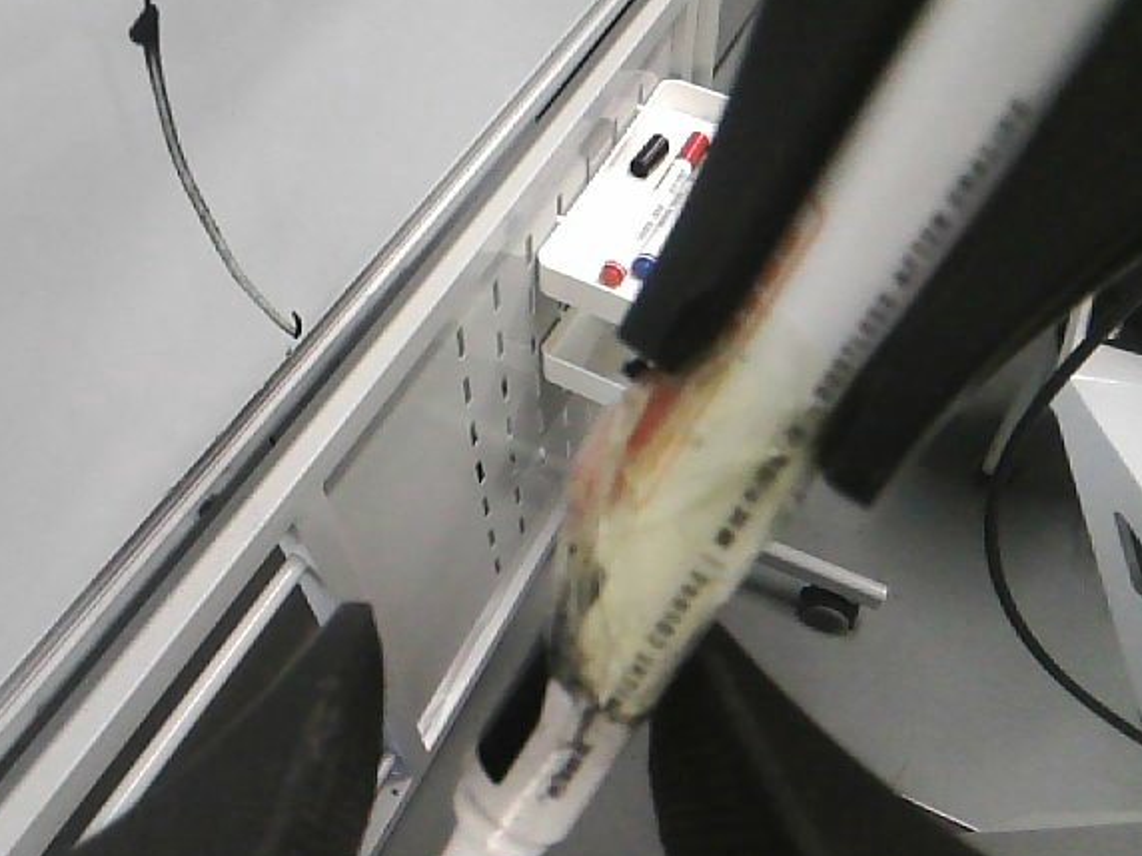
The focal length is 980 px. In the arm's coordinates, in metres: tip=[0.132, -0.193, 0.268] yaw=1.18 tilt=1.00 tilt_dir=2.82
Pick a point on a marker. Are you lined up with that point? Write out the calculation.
Marker: at (520, 793)
Spot straight below the gripper: (517, 674)
Error right in the picture ≈ 0.000 m
Error up in the picture ≈ -0.014 m
Picture right, in the arm's axes = (cos(yaw), sin(yaw)) = (cos(1.18), sin(1.18)) = (0.381, 0.925)
Picture up, in the arm's axes = (-sin(yaw), cos(yaw)) = (-0.925, 0.381)
Move = error right * picture right + error up * picture up = 0.000 * (0.381, 0.925) + (-0.014) * (-0.925, 0.381) = (0.013, -0.005) m
New position = tip + move = (0.132, -0.193) + (0.013, -0.005) = (0.145, -0.198) m
Distance to move = sqrt(0.013^2 + (-0.005)^2) = 0.014 m
Lined up (within 0.02 m)? 0.014 < 0.02, so yes
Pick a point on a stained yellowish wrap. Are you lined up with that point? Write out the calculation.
Stained yellowish wrap: at (697, 517)
Spot straight below the gripper: (517, 674)
Error right in the picture ≈ 0.019 m
Error up in the picture ≈ 0.004 m
Picture right, in the arm's axes = (cos(yaw), sin(yaw)) = (cos(1.18), sin(1.18)) = (0.381, 0.925)
Picture up, in the arm's axes = (-sin(yaw), cos(yaw)) = (-0.925, 0.381)
Move = error right * picture right + error up * picture up = 0.019 * (0.381, 0.925) + 0.004 * (-0.925, 0.381) = (0.004, 0.019) m
New position = tip + move = (0.132, -0.193) + (0.004, 0.019) = (0.136, -0.174) m
Distance to move = sqrt(0.004^2 + 0.019^2) = 0.019 m
Lined up (within 0.02 m)? 0.019 < 0.02, so yes
